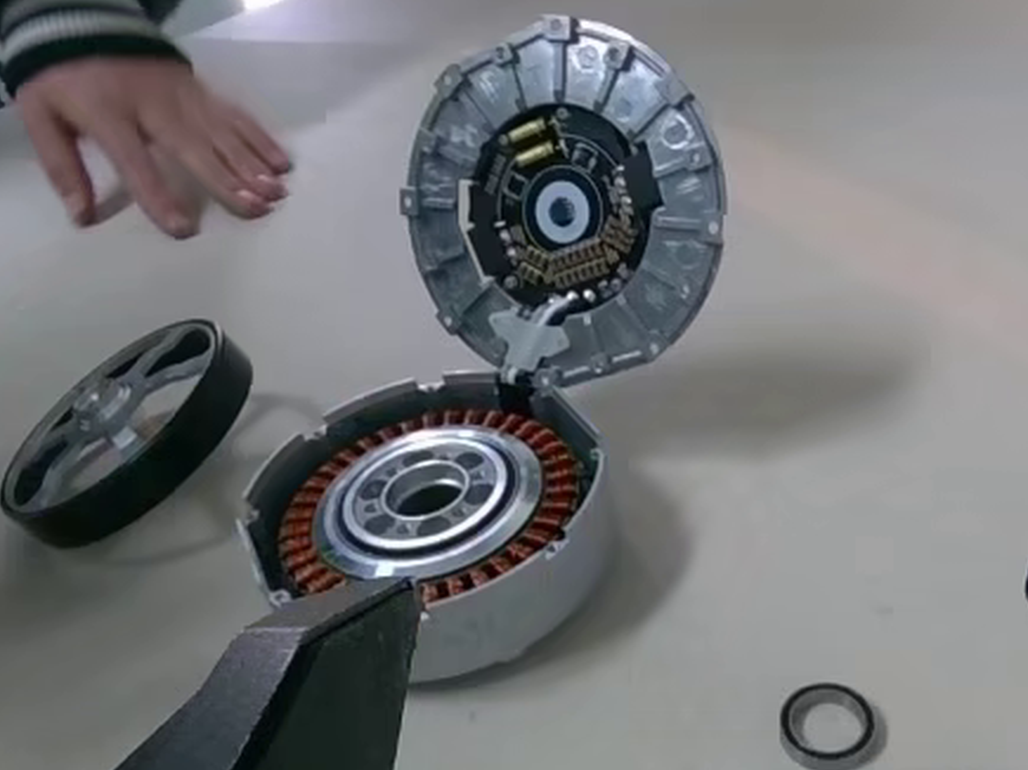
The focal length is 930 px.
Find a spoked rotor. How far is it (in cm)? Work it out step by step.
Location: (128, 428)
Edge pixels: (29, 533), (225, 338)
Size in pixels = √((225 − 29)² + (533 − 338)²) = 276 px
Actual size ≈ 7.6 cm
Depth = focal length × actual size / size in pixels = 930 × 7.6 / 276 = 25.6 cm
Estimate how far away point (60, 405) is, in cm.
29.7
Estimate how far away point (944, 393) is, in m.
0.265
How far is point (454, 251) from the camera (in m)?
0.251
